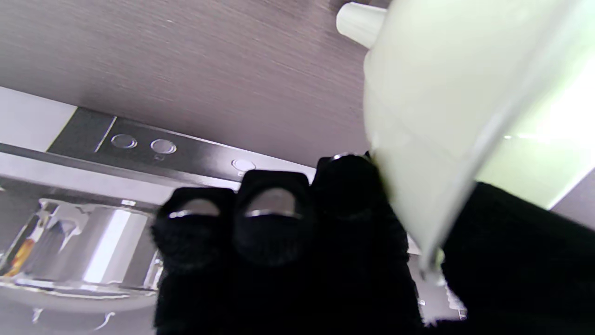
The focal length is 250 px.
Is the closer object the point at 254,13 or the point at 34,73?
the point at 254,13

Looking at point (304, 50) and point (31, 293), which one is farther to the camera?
point (31, 293)

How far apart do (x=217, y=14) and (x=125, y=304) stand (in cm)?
28.1

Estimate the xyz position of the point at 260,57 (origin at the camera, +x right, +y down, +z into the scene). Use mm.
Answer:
(-29, -73, 172)

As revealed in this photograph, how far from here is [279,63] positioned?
6.88 inches

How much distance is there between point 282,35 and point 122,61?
136 millimetres

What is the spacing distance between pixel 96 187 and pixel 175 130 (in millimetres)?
105

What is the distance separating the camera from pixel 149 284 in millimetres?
265

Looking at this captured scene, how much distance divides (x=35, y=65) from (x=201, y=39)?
0.589 feet

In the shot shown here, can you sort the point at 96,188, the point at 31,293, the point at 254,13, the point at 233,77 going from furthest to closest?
the point at 96,188 > the point at 31,293 > the point at 233,77 > the point at 254,13

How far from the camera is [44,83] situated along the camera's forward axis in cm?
24.7

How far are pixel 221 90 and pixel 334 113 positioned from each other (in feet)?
0.326

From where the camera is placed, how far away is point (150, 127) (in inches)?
12.09

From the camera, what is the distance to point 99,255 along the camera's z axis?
260 millimetres

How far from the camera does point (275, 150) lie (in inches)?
12.86

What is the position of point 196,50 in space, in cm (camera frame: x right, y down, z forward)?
(-7.3, -7.9, 17.4)

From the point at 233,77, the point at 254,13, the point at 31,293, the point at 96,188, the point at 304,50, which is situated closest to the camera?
the point at 254,13

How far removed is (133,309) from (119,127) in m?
0.208

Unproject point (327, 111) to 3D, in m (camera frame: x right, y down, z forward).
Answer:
(0.021, -0.047, 0.224)

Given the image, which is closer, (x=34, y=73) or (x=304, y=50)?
(x=304, y=50)

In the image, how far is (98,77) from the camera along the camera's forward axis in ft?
0.729

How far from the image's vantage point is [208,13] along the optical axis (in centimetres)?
14.5

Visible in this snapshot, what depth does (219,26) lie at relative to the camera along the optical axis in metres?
0.152
